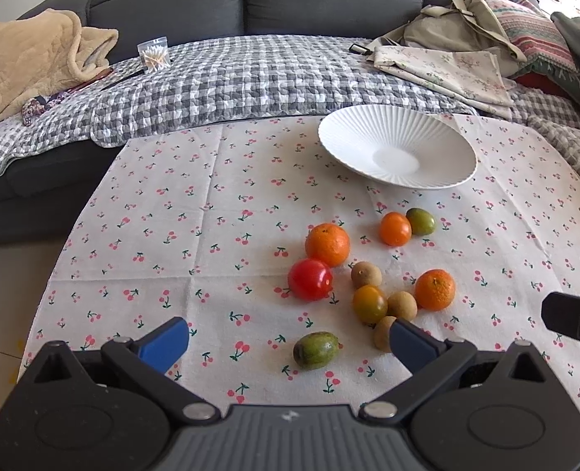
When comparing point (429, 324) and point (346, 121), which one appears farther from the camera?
point (346, 121)

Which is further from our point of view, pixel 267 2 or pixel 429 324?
pixel 267 2

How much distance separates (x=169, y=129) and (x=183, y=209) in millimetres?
227

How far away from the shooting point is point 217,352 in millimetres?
235

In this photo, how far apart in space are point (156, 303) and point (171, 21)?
37.28 inches

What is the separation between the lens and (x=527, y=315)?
0.23 meters

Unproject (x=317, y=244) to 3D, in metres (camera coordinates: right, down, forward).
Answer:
(0.024, 0.008, 0.273)

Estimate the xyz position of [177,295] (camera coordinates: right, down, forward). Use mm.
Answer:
(-105, 55, 271)

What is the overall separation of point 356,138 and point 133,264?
1.074 ft

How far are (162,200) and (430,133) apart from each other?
0.39 metres

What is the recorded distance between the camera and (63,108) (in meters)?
0.55

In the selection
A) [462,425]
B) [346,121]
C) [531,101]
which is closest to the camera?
[462,425]

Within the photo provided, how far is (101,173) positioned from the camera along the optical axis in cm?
53.3

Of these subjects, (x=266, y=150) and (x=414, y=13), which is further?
(x=414, y=13)

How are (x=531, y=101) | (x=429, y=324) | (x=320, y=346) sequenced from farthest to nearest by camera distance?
(x=531, y=101) → (x=429, y=324) → (x=320, y=346)

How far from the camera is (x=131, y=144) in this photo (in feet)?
1.57

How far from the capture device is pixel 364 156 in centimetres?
39.6

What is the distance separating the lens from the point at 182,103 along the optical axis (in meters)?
0.49

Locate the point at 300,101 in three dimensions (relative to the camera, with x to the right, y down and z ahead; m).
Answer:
(0.018, -0.226, 0.487)

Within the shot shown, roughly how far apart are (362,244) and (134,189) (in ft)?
1.02

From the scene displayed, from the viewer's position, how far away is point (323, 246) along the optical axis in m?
0.27

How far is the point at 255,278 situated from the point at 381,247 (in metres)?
0.13

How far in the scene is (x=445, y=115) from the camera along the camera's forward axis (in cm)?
46.9
